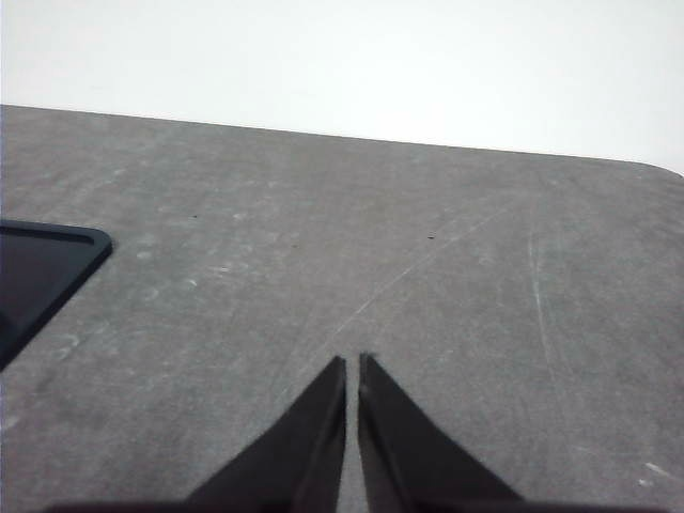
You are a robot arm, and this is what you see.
Tell me the distance between the camera and pixel 35,344. Use centimeters. 30.0 cm
Which object, pixel 159,218 or pixel 96,25, has more distance to the camera? pixel 96,25
How far are pixel 96,25 and pixel 483,251 from each other? Use centimeters. 58.3 cm
Under 30 cm from the camera, pixel 338,153? True or false? false
How far would I have to move to get from pixel 39,109 to pixel 216,58 in a straight line? Use centimeters. 27.6 cm
For my depth test, please say which of pixel 483,251 and pixel 39,109 is the farther object. pixel 39,109
How far apart, point to point, are pixel 35,344 and pixel 159,218? Use centimeters. 17.7 cm
